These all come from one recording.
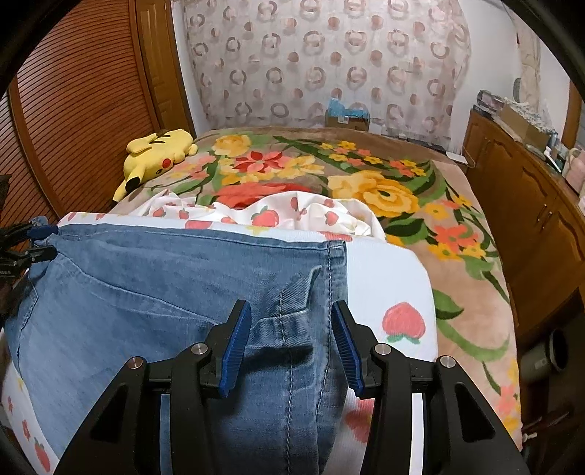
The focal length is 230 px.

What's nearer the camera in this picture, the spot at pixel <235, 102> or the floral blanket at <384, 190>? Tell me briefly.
The floral blanket at <384, 190> is nearer.
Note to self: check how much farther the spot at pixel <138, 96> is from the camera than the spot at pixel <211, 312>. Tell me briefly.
Just about 0.590 m.
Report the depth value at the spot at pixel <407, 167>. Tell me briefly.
About 0.810 m from the camera.
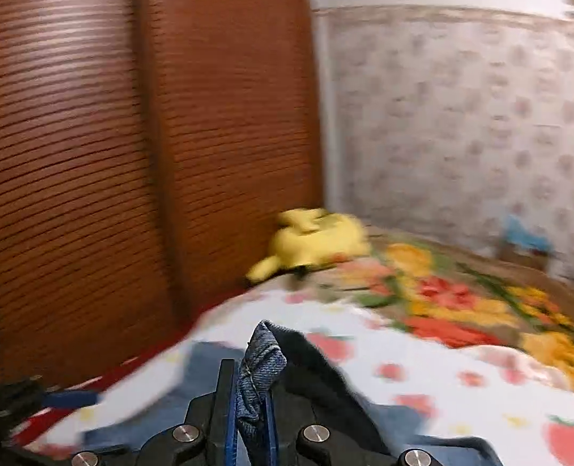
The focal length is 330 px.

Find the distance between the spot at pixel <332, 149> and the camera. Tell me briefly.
Around 2.250 m.
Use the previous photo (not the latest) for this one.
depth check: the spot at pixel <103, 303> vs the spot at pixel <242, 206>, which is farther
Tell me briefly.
The spot at pixel <242, 206> sits farther back.
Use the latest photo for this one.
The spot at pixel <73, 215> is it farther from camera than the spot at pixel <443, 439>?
yes
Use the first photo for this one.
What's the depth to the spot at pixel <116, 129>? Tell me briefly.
The spot at pixel <116, 129> sits about 0.685 m away.
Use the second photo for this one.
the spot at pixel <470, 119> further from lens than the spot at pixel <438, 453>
yes
